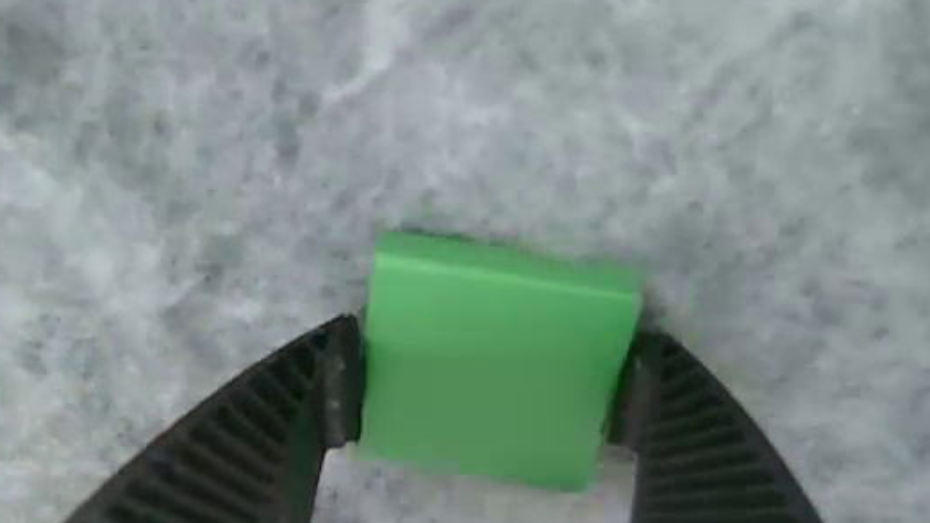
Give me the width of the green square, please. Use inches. 1.3
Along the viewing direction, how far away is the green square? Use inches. 4.3
